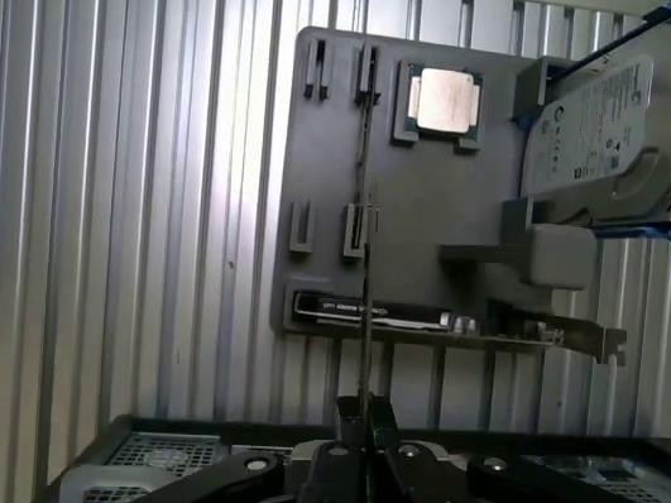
### What's the distance between the square silver processor chip at pixel 444,97 and the point at 583,236 in centimetres? Just the number.
16.1

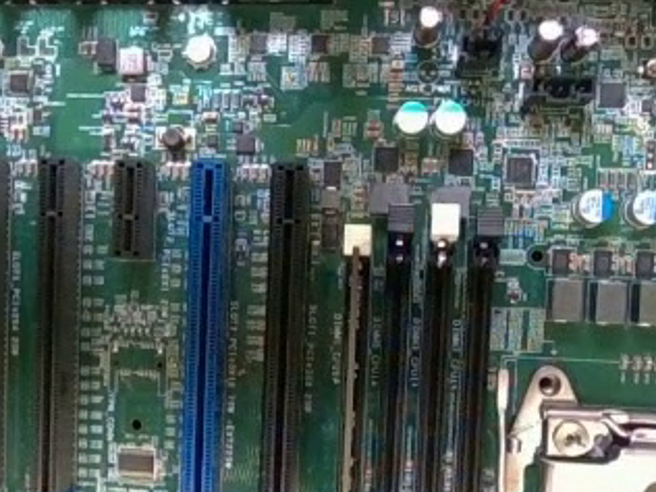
### What's the distance between the point at 312,57 and the ram at pixel 353,380 in centimetres? Just the number.
8.4

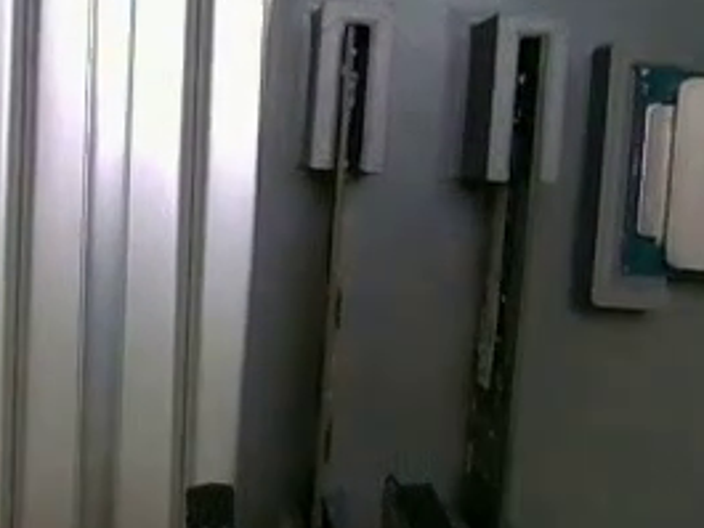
### What's the distance between the ram at pixel 498,277 and the point at 452,327 in centimetres? Just the number.
2.0

